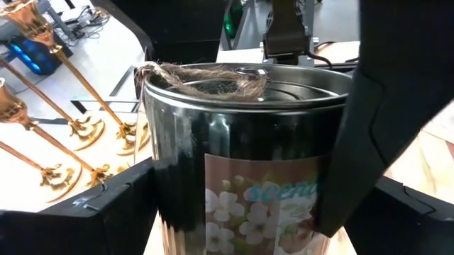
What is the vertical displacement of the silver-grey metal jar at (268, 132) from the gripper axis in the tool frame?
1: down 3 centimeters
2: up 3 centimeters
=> 2
